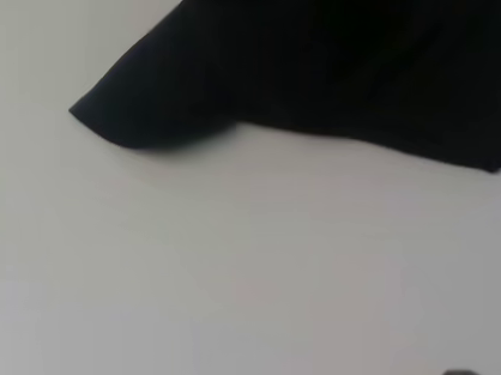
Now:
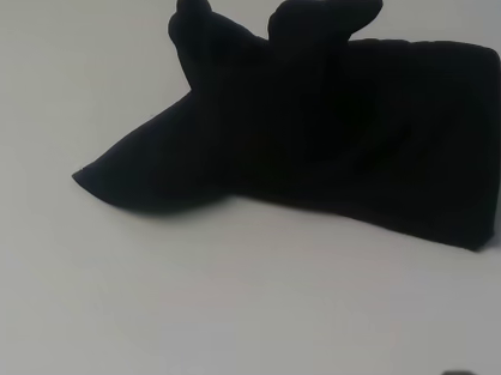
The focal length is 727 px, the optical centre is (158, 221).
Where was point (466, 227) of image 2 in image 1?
[487, 148]
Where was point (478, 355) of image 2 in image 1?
[490, 290]
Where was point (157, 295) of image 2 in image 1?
[165, 243]
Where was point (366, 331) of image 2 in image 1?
[377, 270]
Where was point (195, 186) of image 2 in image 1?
[199, 115]
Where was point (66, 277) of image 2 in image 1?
[71, 228]
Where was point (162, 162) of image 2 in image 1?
[162, 90]
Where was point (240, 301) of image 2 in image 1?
[249, 245]
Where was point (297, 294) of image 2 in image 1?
[308, 233]
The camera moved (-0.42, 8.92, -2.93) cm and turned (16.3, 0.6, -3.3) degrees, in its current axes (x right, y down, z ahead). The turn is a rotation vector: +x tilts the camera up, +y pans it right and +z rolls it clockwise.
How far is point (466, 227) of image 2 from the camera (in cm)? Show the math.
Same point in image 1: (487, 148)
Lens distortion: small
Corrected for the turn = (487, 148) rotated by (-16.3, -0.6, 3.3) degrees = (481, 376)
Disparity in y = 376 - 227 = 149 px
Pixels from centre = 376 - 221 = 155 px
Depth = (focal length · move down - pixels from centre · move ahead) / disparity = (727 · 8.92 - 155 · (-2.93)) / 149 = (6484.84 - (-454.15)) / 149 = 6938.99 / 149 = 46.6 cm
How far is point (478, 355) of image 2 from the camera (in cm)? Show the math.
Same point in image 1: (490, 290)
Lens distortion: small
Corrected for the turn = (490, 290) rotated by (-16.3, -0.6, 3.3) degrees = (494, 531)
Disparity in y = 531 - 355 = 176 px
Pixels from centre = 531 - 221 = 310 px
Depth = (focal length · move down - pixels from centre · move ahead) / disparity = (727 · 8.92 - 310 · (-2.93)) / 176 = (6484.84 - (-908.3)) / 176 = 7393.14 / 176 = 42.0 cm
